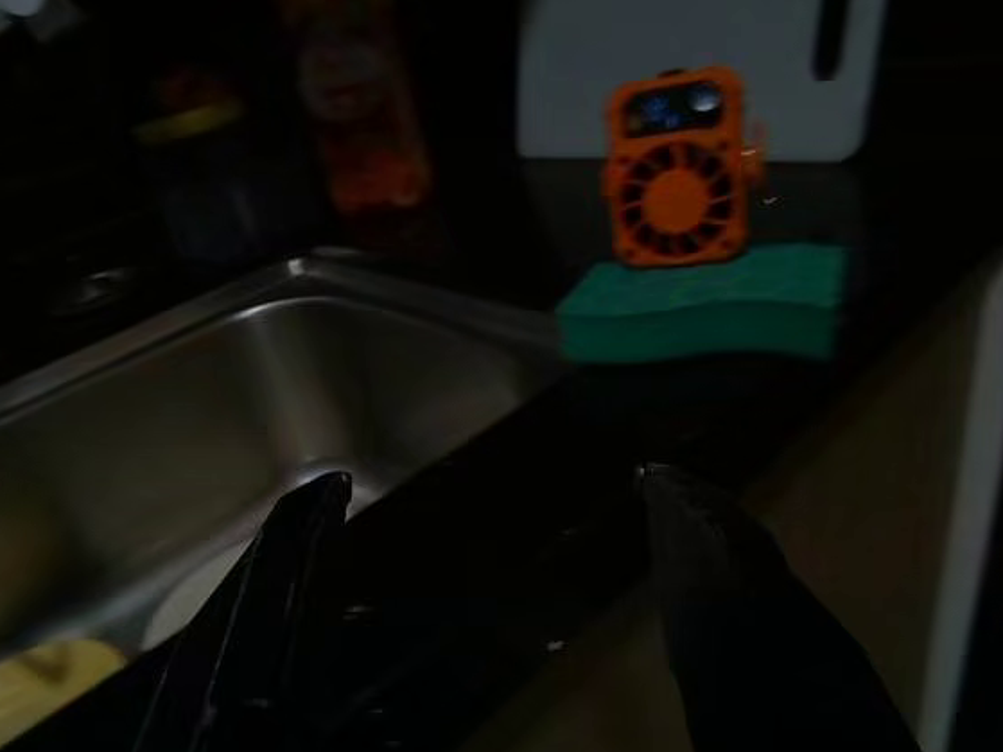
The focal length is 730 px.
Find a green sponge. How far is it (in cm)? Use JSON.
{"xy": [772, 298], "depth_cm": 29.0}
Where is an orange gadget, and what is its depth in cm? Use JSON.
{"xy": [680, 167], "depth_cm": 32.9}
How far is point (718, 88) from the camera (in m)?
0.32
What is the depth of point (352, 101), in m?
0.59
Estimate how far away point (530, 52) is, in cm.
65.1
